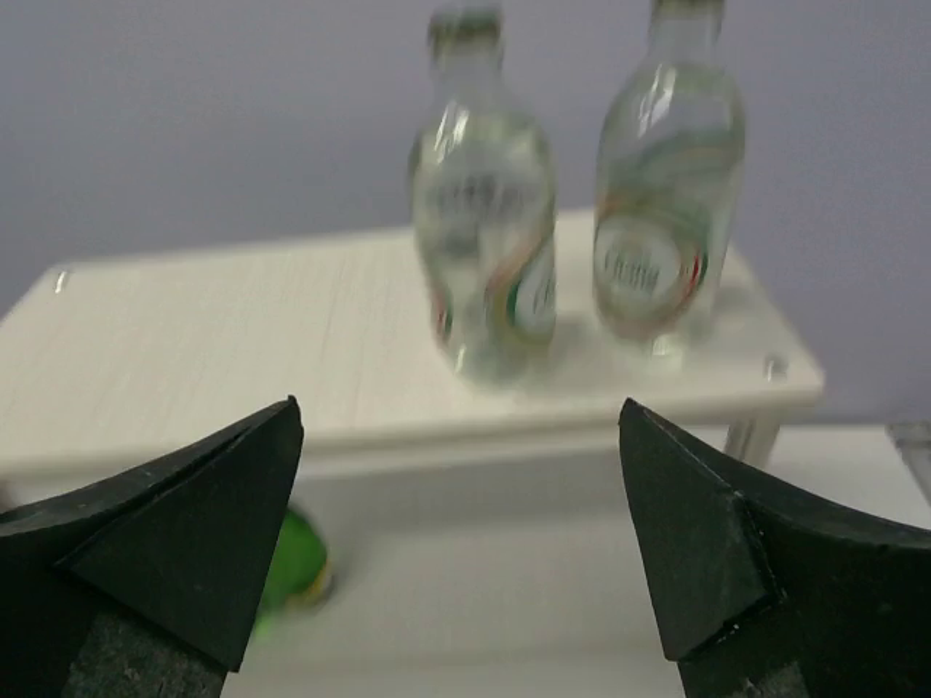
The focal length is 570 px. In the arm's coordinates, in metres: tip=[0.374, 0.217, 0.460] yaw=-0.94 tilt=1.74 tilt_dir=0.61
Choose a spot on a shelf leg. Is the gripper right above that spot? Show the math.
Shelf leg: at (751, 436)
Where the gripper would land: (498, 606)
Gap right in the picture ~ 0.135 m
Gap up in the picture ~ 0.101 m
Picture right, in the arm's axes = (cos(yaw), sin(yaw)) = (cos(-0.94), sin(-0.94)) = (0.590, -0.808)
Picture up, in the arm's axes = (-sin(yaw), cos(yaw)) = (0.808, 0.590)
Move = gap right * picture right + gap up * picture up = 0.135 * (0.590, -0.808) + 0.101 * (0.808, 0.590) = (0.161, -0.049) m
Target = tip + move = (0.374, 0.217) + (0.161, -0.049) = (0.535, 0.168) m
Length of the move = sqrt(0.161**2 + (-0.049)**2) = 0.168 m
Lined up (within 0.02 m)? 0.168 >= 0.02, so no
